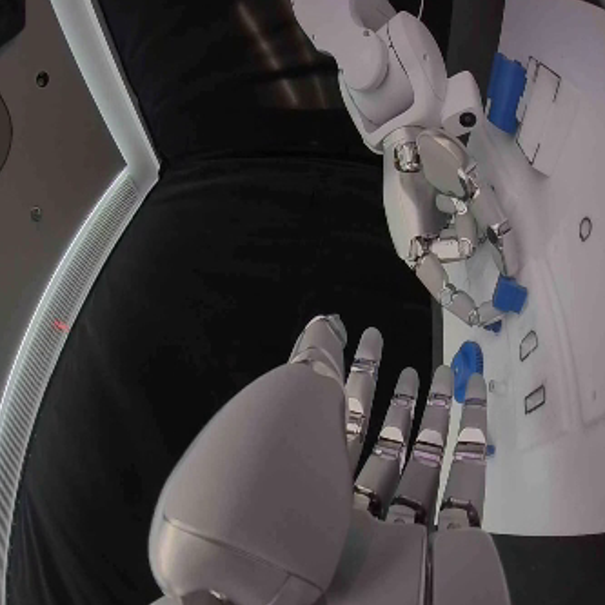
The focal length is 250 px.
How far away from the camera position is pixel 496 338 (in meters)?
0.211

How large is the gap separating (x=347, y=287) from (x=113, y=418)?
909 millimetres

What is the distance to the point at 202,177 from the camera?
1232 mm

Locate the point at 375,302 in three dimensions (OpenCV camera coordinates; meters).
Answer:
(0.206, -0.004, 0.685)

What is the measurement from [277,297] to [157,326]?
0.479m

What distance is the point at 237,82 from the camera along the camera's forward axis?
3.575 feet

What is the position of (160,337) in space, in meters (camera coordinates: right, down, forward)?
(-0.514, 0.086, 0.800)

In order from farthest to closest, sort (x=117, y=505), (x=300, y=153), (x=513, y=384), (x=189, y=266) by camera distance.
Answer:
(x=300, y=153)
(x=189, y=266)
(x=117, y=505)
(x=513, y=384)

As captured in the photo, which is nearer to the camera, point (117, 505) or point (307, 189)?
point (117, 505)

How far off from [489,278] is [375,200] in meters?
0.713

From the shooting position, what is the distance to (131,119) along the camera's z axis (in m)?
1.221

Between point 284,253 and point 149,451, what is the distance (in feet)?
2.257

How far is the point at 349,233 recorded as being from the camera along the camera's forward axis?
82.8 centimetres

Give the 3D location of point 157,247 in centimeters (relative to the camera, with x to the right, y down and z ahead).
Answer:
(-68.1, -22.8, 104.4)

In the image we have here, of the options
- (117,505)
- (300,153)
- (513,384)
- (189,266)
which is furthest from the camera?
(300,153)

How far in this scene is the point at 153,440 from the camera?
633mm

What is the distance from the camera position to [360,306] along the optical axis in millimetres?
688

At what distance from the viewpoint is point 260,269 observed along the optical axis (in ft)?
2.709

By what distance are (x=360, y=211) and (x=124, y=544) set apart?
122.9 centimetres

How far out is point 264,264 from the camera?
833 mm

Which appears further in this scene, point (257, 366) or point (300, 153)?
point (300, 153)

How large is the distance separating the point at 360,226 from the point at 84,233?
4.772 feet
